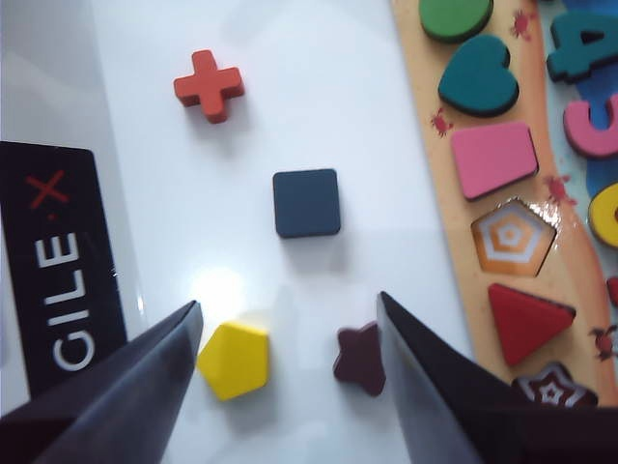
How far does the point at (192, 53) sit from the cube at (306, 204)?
approx. 11.4 centimeters
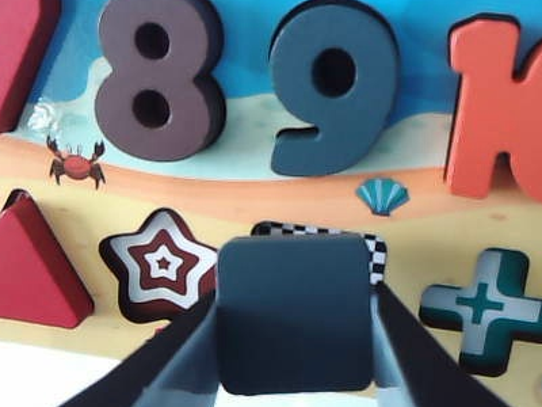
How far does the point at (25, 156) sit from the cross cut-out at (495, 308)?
approx. 11.9 centimeters
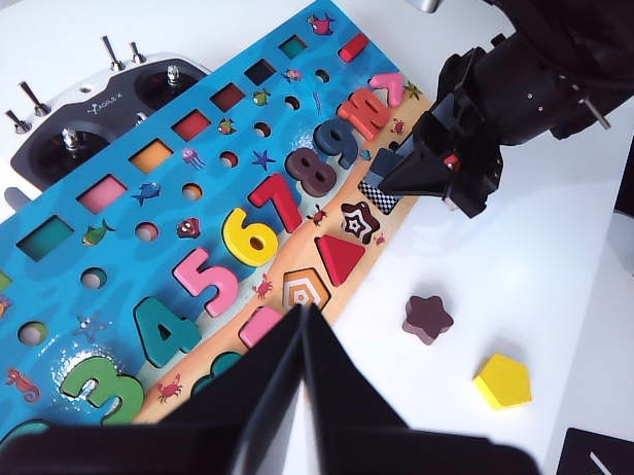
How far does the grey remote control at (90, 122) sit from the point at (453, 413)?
approx. 29.9 centimeters
